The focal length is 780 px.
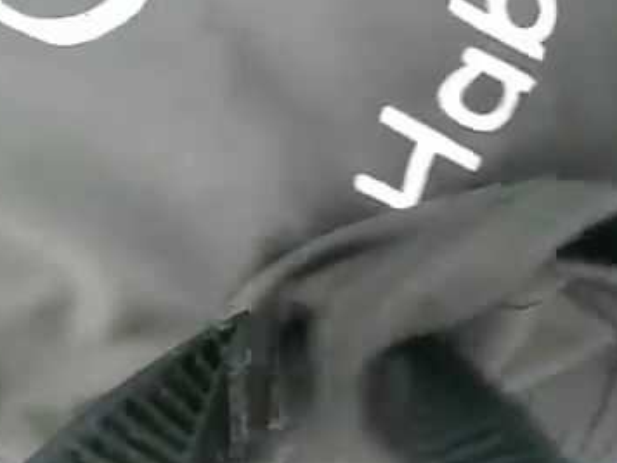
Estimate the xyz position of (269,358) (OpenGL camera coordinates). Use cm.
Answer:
(-0.6, -2.1, -12.7)

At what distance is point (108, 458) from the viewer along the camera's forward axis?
0.097m

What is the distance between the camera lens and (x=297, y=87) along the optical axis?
0.129 m

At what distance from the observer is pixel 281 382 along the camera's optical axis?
133mm

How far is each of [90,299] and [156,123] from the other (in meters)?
0.033

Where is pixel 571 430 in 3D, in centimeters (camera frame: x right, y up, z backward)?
(5.0, -3.8, -15.0)

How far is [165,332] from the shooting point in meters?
0.139

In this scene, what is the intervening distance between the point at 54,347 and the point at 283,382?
0.136 ft

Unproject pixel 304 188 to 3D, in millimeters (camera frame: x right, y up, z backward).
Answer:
(-1, 7, -134)

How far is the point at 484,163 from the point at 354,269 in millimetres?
30

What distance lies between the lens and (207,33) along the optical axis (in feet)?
0.415

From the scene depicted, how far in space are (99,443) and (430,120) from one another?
7.3 centimetres

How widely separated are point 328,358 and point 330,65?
0.158ft

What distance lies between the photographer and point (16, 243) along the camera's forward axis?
0.437 ft

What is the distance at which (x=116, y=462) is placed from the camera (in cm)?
9.6

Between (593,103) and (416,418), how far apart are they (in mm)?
64

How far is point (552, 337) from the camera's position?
0.137 m

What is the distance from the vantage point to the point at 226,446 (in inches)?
4.67

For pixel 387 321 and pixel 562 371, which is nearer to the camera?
pixel 387 321
